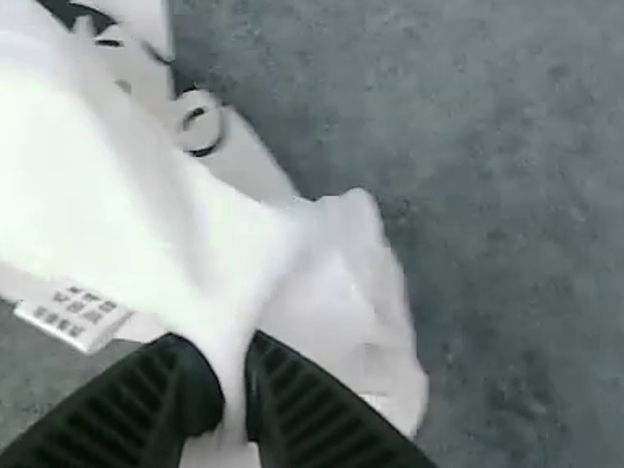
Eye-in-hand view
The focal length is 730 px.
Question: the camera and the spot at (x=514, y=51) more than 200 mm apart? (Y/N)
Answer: Y

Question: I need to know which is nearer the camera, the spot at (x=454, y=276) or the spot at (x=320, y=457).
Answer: the spot at (x=320, y=457)

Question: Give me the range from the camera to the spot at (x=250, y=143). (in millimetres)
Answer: approximately 288 mm

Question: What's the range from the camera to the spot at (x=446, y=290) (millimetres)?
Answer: approximately 323 mm

